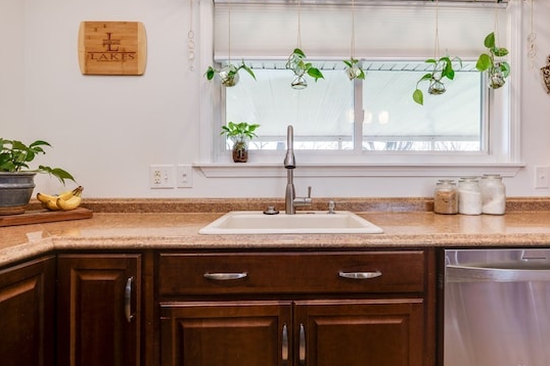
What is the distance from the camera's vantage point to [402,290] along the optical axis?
1.14 meters

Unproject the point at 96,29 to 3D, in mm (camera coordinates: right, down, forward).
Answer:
(-886, -768, 1765)

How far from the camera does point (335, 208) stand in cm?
174

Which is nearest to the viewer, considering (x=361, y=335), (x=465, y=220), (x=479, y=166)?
(x=361, y=335)

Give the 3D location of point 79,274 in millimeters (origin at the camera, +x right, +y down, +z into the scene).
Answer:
(-631, 295, 1169)

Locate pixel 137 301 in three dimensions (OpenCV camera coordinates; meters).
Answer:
(-0.44, 0.38, 1.16)

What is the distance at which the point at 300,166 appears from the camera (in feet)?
5.81

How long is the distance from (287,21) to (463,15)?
0.92 metres

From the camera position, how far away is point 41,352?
111 centimetres

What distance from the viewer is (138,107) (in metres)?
1.79

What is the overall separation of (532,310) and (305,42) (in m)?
1.49

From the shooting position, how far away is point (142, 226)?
140cm

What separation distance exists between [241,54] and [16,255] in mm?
1264

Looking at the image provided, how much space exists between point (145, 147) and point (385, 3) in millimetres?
1441

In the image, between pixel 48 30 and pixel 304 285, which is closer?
pixel 304 285

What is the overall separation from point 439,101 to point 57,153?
201 cm

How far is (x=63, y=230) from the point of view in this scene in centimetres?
131

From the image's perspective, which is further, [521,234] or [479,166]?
[479,166]

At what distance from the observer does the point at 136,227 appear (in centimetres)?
137

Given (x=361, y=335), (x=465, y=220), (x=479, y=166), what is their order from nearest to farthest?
(x=361, y=335), (x=465, y=220), (x=479, y=166)

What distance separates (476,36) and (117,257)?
195 cm

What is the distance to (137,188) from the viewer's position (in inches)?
71.1

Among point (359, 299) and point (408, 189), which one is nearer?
point (359, 299)
